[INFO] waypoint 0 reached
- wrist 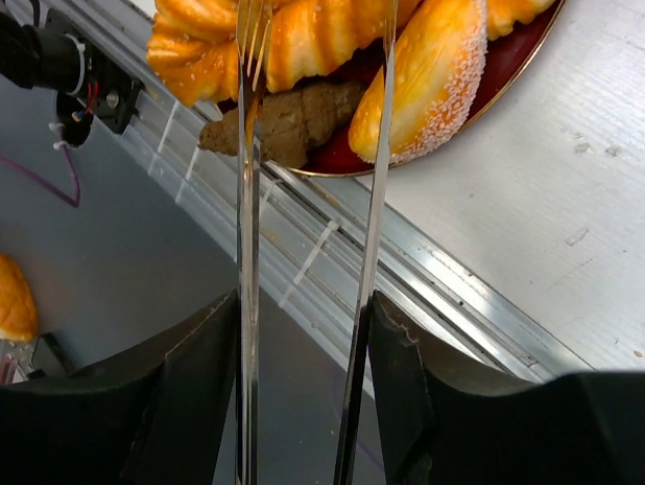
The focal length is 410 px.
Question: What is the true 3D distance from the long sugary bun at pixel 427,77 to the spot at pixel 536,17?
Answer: 0.087 meters

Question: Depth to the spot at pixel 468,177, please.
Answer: 0.279 meters

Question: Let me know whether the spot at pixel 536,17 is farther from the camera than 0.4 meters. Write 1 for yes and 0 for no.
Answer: 0

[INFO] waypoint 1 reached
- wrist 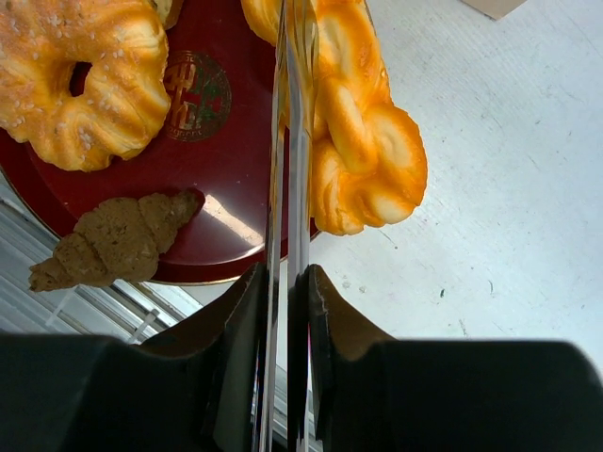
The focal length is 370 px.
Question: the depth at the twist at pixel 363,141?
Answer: 0.181 meters

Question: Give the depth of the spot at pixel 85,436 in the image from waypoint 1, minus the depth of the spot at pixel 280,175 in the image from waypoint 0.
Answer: -0.338 meters

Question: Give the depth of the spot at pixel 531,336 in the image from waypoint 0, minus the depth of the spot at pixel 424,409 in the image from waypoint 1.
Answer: 0.242 meters

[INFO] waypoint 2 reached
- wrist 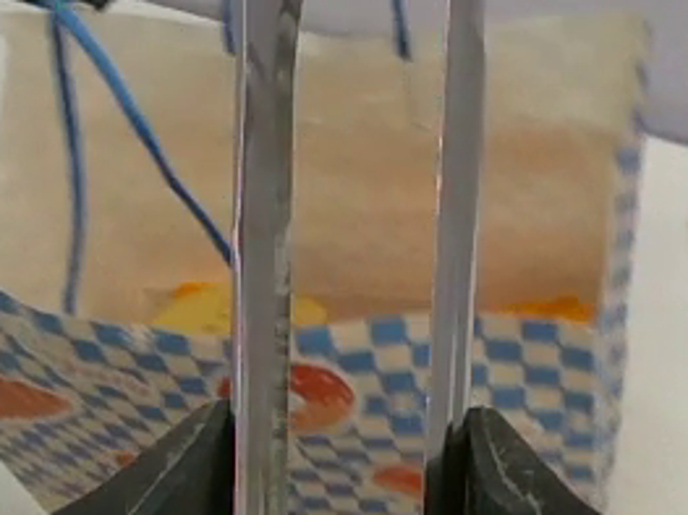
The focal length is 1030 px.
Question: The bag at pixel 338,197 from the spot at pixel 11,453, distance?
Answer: 0.196 meters

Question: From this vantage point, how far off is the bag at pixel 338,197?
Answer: 0.511 meters

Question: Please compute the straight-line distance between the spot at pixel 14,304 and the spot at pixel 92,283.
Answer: 0.164 meters

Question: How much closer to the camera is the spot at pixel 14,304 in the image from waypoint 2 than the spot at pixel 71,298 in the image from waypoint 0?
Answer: 0.228 meters

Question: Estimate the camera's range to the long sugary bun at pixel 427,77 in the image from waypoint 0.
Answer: 0.217 meters

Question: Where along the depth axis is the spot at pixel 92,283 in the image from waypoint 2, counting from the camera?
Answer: 0.519 meters

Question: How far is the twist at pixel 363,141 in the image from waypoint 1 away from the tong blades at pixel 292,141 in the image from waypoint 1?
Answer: 0.049 meters

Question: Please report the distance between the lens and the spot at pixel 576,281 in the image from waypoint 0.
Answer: 0.251 meters

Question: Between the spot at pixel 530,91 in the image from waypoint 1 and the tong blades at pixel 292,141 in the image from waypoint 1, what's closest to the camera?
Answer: The tong blades at pixel 292,141 in the image from waypoint 1

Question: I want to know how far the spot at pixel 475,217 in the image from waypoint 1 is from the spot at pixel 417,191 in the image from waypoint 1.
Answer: 0.171 meters

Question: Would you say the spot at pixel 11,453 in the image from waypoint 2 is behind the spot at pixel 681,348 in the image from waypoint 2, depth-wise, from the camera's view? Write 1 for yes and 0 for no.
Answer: 0

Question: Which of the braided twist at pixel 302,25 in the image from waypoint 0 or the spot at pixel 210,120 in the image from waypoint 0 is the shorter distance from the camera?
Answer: The braided twist at pixel 302,25 in the image from waypoint 0

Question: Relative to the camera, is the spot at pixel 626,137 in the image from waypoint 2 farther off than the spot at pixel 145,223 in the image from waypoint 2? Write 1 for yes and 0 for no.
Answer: 0

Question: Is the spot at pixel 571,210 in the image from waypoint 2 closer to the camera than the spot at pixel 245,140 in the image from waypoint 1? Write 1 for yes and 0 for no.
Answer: 0

